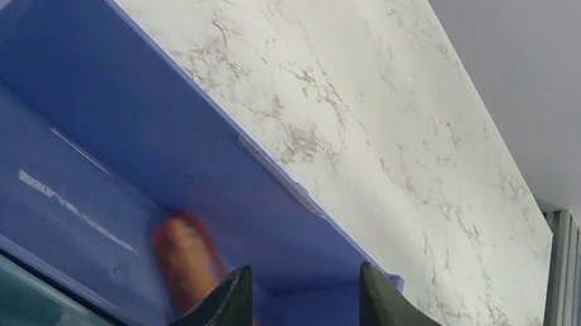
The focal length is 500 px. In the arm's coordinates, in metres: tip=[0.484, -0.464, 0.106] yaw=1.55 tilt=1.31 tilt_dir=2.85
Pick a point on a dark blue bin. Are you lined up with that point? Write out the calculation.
Dark blue bin: pixel (53, 132)
Going straight down, the gripper lands at: (164, 306)
Offset right in the image ≈ -0.054 m
Offset up in the image ≈ 0.059 m
Image right, in the arm's axes = (cos(yaw), sin(yaw)) = (cos(1.55), sin(1.55)) = (0.021, 1.000)
Image up, in the arm's axes = (-sin(yaw), cos(yaw)) = (-1.000, 0.021)
Move = offset right * image right + offset up * image up = -0.054 * (0.021, 1.000) + 0.059 * (-1.000, 0.021) = (-0.060, -0.053) m
Goal = tip + move = (0.484, -0.464) + (-0.060, -0.053) = (0.424, -0.517) m
Distance to move = sqrt((-0.060)^2 + (-0.053)^2) = 0.080 m
Lined up (within 0.02 m)? 0.080 >= 0.02, so no
